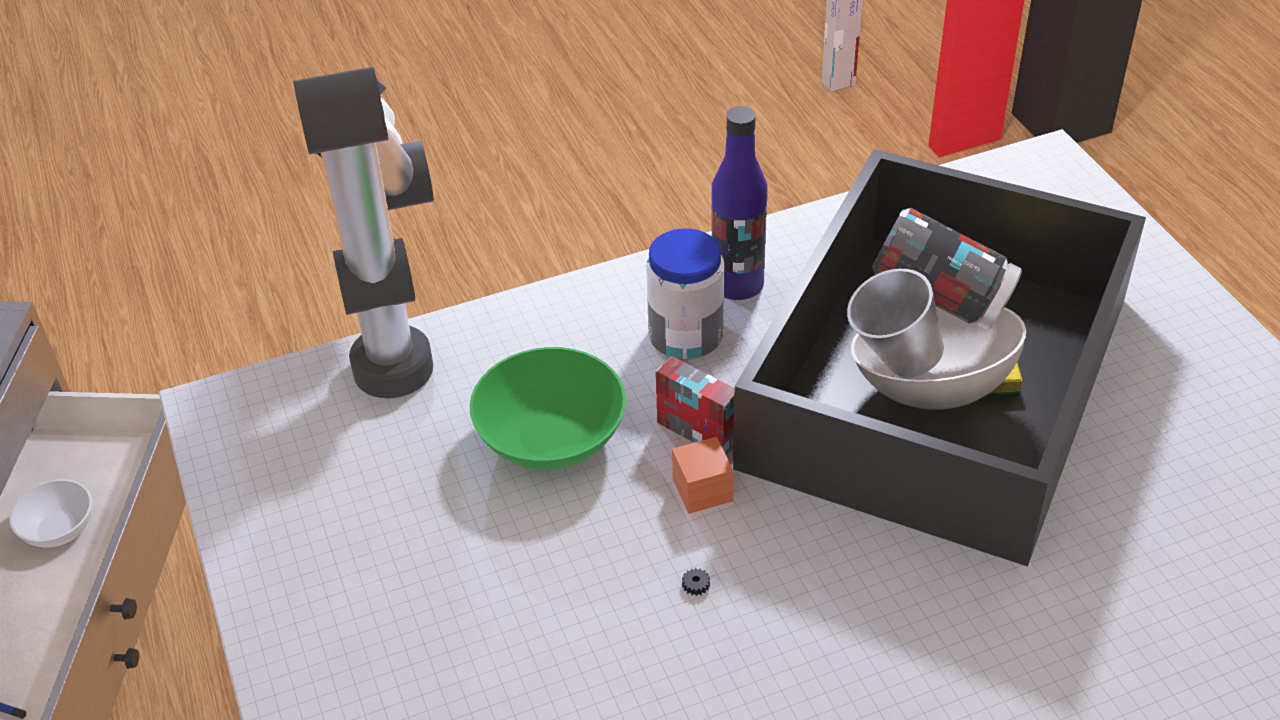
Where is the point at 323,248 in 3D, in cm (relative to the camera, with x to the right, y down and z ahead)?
(-62.8, -22.1, 303.7)

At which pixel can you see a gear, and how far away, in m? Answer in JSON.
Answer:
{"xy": [696, 581], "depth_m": 1.437}

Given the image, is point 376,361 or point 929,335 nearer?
point 929,335

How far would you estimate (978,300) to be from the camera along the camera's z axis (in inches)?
59.01

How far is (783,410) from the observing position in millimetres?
1442

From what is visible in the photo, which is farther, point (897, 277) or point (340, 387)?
point (340, 387)

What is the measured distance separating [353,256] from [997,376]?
63.3cm

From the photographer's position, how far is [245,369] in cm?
165.6

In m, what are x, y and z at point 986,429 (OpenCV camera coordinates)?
(0.353, 0.071, 1.557)

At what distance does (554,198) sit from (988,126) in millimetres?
912

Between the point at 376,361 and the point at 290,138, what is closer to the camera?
the point at 376,361

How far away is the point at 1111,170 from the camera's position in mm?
3136

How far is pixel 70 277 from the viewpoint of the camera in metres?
2.998

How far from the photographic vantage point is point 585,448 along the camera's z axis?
5.091 ft

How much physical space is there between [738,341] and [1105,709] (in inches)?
21.75

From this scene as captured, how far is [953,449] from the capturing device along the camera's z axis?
1.385 m

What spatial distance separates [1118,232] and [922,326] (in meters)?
0.306

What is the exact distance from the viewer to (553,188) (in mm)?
3150
